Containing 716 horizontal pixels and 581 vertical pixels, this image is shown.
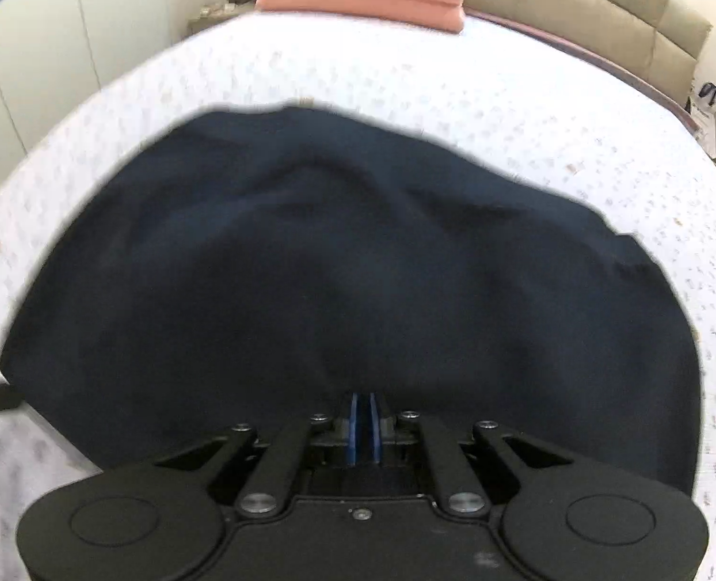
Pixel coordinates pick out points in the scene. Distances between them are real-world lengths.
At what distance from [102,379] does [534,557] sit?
0.184 metres

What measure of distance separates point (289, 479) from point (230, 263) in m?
0.119

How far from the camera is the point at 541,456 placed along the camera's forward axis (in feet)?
0.221

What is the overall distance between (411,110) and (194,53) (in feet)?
1.643

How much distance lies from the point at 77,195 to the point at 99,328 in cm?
24.0

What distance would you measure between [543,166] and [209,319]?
40.7 cm

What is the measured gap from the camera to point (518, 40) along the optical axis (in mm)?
876

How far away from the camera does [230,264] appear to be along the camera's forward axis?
6.25 inches

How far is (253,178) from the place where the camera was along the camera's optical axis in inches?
7.71

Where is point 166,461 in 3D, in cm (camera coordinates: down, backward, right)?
(3.8, -6.5, -4.4)

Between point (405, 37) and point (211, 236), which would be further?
point (405, 37)

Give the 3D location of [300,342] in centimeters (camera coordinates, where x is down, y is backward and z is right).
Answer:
(2.1, -14.6, -2.4)

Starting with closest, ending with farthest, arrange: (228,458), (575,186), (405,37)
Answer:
(228,458)
(575,186)
(405,37)

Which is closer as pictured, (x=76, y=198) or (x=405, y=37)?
(x=76, y=198)

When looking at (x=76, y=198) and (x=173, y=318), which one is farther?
(x=76, y=198)

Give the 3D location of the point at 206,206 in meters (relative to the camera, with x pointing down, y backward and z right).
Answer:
(-0.048, -0.182, -0.085)

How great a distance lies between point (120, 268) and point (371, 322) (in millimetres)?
140

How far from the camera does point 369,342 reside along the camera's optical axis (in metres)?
0.147

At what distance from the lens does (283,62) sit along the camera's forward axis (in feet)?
1.639

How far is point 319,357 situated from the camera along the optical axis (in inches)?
5.67

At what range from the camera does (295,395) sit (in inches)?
5.48

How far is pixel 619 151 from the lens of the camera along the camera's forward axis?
0.467 m

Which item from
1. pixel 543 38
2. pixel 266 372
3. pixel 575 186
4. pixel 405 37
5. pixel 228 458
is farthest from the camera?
pixel 543 38
